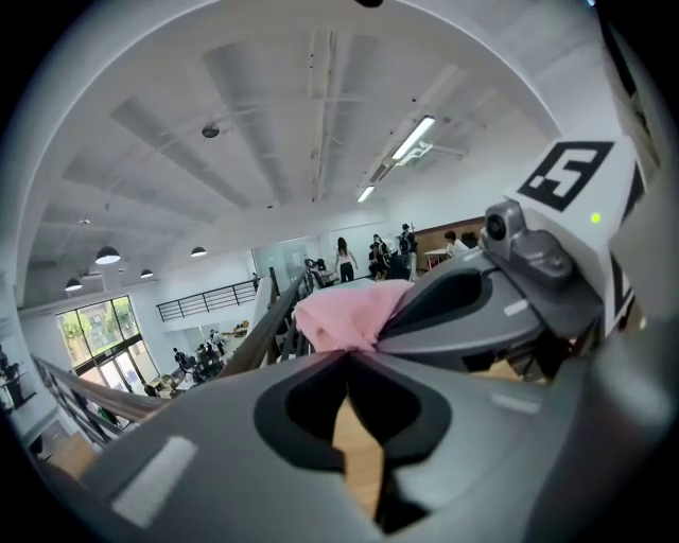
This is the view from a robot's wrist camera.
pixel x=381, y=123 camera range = 240.7 centimetres
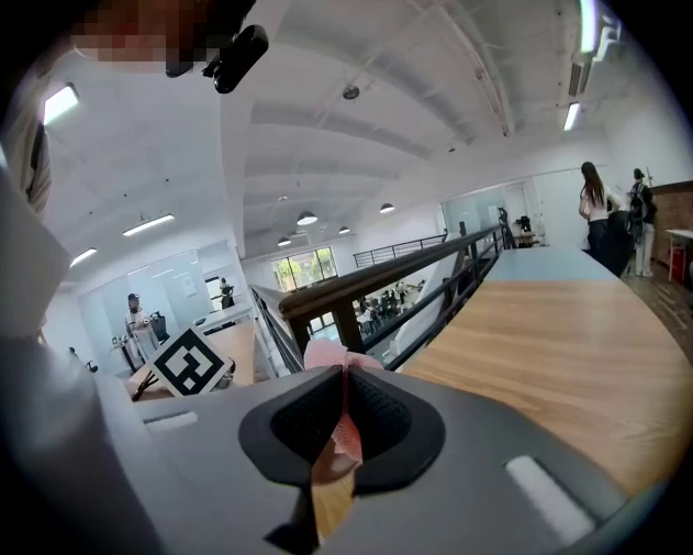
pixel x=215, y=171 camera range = 279.4 centimetres
